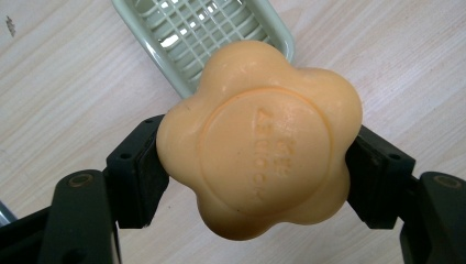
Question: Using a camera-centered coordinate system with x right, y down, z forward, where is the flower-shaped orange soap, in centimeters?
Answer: [0.7, 0.1, 6.8]

